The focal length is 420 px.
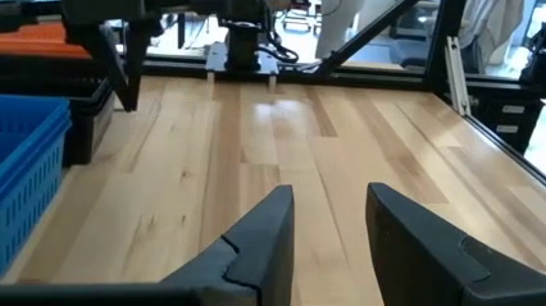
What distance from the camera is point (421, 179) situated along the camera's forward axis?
47.9cm

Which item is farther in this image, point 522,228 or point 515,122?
point 515,122

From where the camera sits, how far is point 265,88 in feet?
2.320

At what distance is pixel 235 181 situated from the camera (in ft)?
1.460

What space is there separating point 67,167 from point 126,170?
0.196 ft

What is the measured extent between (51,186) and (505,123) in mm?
825

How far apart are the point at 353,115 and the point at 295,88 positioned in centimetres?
13.2

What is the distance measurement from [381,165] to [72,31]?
35.8 centimetres

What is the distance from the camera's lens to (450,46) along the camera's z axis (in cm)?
73.1

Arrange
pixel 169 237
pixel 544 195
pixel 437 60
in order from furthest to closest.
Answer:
pixel 437 60 > pixel 544 195 > pixel 169 237

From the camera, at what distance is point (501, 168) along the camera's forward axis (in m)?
0.523

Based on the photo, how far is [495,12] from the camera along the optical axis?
7.332 ft

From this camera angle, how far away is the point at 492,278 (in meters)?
0.059

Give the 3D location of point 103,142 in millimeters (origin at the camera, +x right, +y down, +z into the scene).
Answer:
(-198, -13, 493)

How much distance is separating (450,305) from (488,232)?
1.277 feet

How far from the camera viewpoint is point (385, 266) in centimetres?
9.0

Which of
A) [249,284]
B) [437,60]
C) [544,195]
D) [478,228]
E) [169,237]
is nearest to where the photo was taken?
[249,284]

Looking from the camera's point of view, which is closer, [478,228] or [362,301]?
[362,301]

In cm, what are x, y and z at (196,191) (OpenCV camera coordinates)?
(-7.6, 3.8, 42.2)

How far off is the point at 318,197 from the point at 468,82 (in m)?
0.532

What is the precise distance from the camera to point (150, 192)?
1.356 feet

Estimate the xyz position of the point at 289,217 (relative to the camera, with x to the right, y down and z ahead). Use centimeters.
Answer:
(0.3, 1.3, 8.7)
